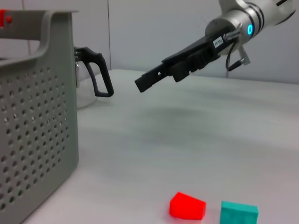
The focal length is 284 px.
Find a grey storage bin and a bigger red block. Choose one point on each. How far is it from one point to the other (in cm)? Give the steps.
Grey storage bin: at (32, 140), depth ≈ 26.7 cm
Bigger red block: at (187, 206), depth ≈ 28.5 cm
Gap in the image plane ≈ 16.1 cm
Depth gap = 28.5 - 26.7 = 1.8 cm
Straight-line distance = √(gap in the image plane² + depth gap²) = √(16.1² + 1.8²) = 16.2 cm
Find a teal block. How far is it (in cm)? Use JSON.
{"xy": [239, 215], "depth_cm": 25.7}
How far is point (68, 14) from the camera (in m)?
0.29
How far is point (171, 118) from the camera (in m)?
0.54
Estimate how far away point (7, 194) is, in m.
0.24
